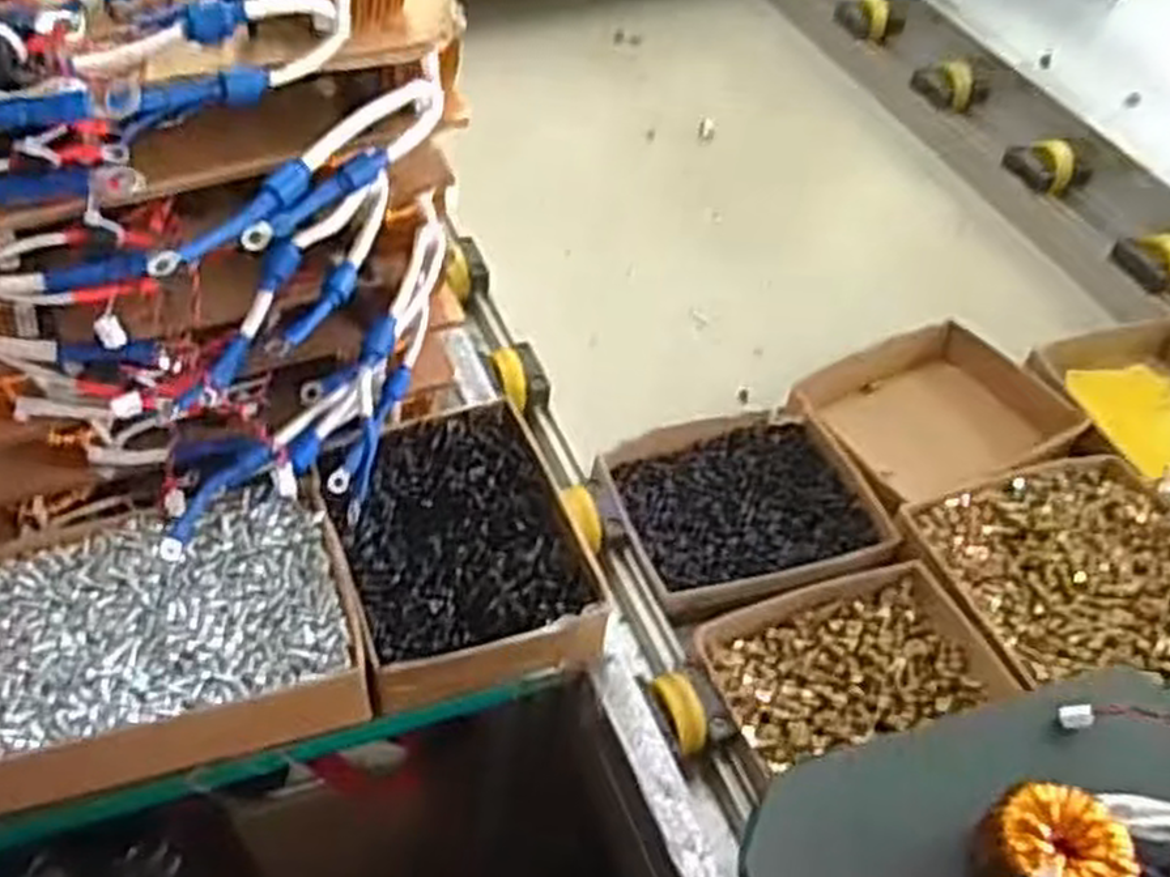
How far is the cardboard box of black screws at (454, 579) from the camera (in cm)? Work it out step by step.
Edges: (428, 417), (497, 689)
Real size ≈ 16.6 cm
Apparent size = √((497 − 428)² + (689 − 417)²) = 281 px
Focal length ≈ 1020 px
Distance from the camera = focal length × real size / apparent size = 1020 × 16.6 / 281 = 60.3 cm
